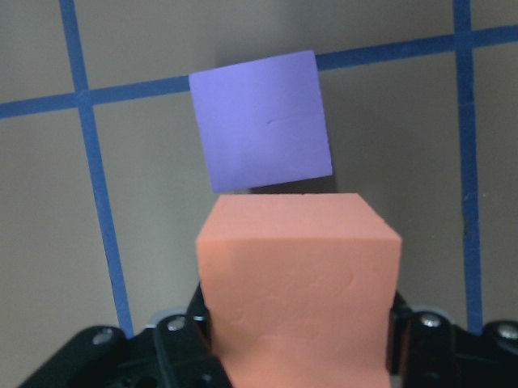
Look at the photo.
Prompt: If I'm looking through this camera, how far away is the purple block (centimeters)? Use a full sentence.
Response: Judging by eye, the purple block is 18 centimeters from the camera.

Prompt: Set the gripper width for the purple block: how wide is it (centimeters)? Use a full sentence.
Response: The real width of the purple block is roughly 6 centimeters.

